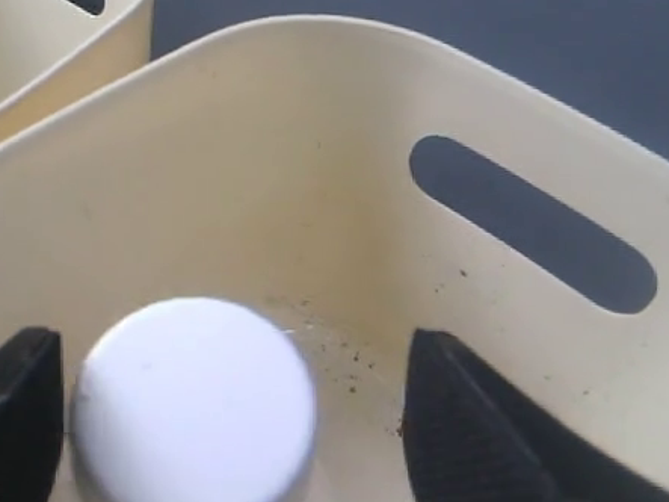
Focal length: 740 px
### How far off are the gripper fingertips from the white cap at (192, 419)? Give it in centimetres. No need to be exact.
1 cm

